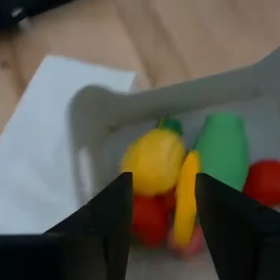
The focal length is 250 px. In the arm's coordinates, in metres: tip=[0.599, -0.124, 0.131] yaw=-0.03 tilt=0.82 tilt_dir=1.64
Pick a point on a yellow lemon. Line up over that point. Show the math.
Yellow lemon: pixel (154, 158)
Spot straight below the gripper: (168, 221)
Gap right in the image ≈ -0.008 m
Gap up in the image ≈ 0.042 m
Image right, in the arm's axes = (cos(yaw), sin(yaw)) = (cos(-0.03), sin(-0.03)) = (1.000, -0.030)
Image up, in the arm's axes = (-sin(yaw), cos(yaw)) = (0.030, 1.000)
Move = gap right × image right + gap up × image up = -0.008 × (1.000, -0.030) + 0.042 × (0.030, 1.000) = (-0.007, 0.042) m
Goal = tip + move = (0.599, -0.124) + (-0.007, 0.042) = (0.592, -0.082) m
Distance to move = √((-0.007)² + 0.042²) = 0.043 m
Already lined up (within 0.02 m)? 0.043 ≥ 0.02, so no
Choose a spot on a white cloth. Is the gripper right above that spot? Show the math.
White cloth: pixel (31, 148)
Spot straight below the gripper: (168, 221)
Gap right in the image ≈ -0.132 m
Gap up in the image ≈ 0.075 m
Image right, in the arm's axes = (cos(yaw), sin(yaw)) = (cos(-0.03), sin(-0.03)) = (1.000, -0.030)
Image up, in the arm's axes = (-sin(yaw), cos(yaw)) = (0.030, 1.000)
Move = gap right × image right + gap up × image up = -0.132 × (1.000, -0.030) + 0.075 × (0.030, 1.000) = (-0.130, 0.079) m
Goal = tip + move = (0.599, -0.124) + (-0.130, 0.079) = (0.469, -0.045) m
Distance to move = √((-0.130)² + 0.079²) = 0.152 m
Lined up (within 0.02 m)? 0.152 ≥ 0.02, so no
